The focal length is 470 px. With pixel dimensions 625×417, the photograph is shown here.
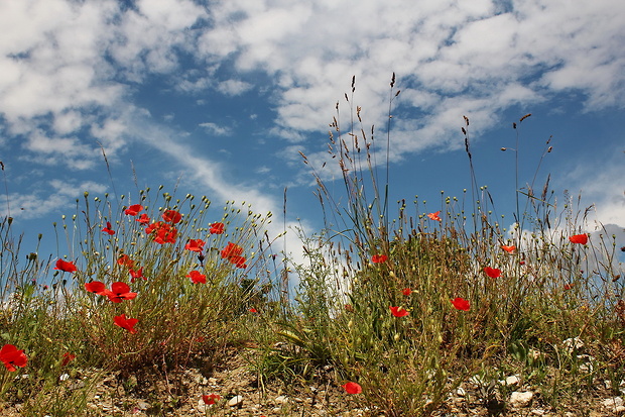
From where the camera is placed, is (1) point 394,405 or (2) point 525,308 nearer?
(1) point 394,405

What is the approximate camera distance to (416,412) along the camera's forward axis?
2.26 metres

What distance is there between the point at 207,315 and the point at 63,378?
908 millimetres

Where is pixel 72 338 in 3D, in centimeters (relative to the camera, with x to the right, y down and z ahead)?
(-152, 82, 296)

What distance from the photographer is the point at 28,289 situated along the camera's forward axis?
3.07 metres

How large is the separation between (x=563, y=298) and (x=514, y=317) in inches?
17.9

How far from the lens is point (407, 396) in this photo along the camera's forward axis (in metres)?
2.28

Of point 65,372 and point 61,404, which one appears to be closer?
point 61,404

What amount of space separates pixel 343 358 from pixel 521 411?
961 mm

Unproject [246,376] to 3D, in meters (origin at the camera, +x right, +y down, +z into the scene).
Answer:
(-0.41, 1.04, 2.90)

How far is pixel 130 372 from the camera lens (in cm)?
290

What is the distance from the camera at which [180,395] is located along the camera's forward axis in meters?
2.73

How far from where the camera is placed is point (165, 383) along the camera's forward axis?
9.28 feet

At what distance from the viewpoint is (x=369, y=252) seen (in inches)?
130

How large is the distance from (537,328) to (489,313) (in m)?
0.44

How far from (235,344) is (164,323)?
1.85ft

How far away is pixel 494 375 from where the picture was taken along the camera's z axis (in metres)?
2.61

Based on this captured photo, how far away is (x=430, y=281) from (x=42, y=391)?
2341 millimetres

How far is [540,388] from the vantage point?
2600mm

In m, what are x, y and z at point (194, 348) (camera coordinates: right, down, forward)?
(-0.79, 0.94, 3.12)

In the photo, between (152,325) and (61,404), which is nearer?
(61,404)
